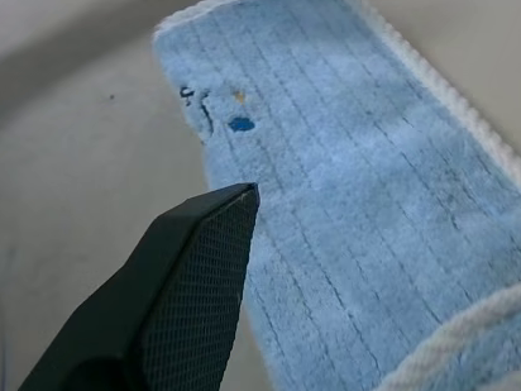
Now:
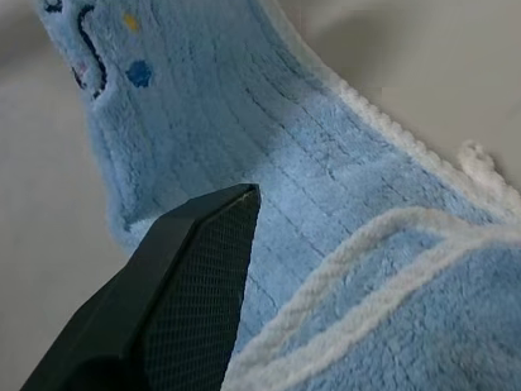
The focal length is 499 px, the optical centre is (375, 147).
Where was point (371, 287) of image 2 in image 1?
[489, 373]
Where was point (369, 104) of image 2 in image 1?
[503, 143]
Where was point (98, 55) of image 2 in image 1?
moved
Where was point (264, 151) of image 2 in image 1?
[382, 180]
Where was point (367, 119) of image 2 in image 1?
[498, 161]
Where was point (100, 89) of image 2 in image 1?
moved
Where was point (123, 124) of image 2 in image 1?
moved
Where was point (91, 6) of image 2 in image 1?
moved
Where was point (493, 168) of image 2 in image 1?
out of view
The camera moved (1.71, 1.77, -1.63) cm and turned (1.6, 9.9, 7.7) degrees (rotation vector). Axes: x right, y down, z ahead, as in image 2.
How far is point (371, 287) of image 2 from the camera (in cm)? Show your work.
Same point in image 1: (489, 373)
Lens distortion: small
Without the rotation = (489, 373) rotated by (-1.6, -9.9, -7.7) degrees = (431, 372)
Disparity in y = 372 - 287 = 85 px
Pixels from centre = 372 - 147 = 225 px
Depth = (focal length · move down - pixels from centre · move ahead) / disparity = (499 · 1.77 - 225 · (-1.63)) / 85 = (883.23 - (-366.75)) / 85 = 1249.98 / 85 = 14.7 cm
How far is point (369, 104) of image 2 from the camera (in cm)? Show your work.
Same point in image 1: (503, 143)
Lens distortion: small
Without the rotation = (503, 143) rotated by (-1.6, -9.9, -7.7) degrees = (414, 146)
Disparity in x = 414 - 369 = 45 px
Pixels from centre = 414 - 375 = 39 px
Depth = (focal length · move right - pixels from centre · move ahead) / disparity = (499 · 1.71 - 39 · (-1.63)) / 45 = (853.29 - (-63.57)) / 45 = 916.86 / 45 = 20.4 cm
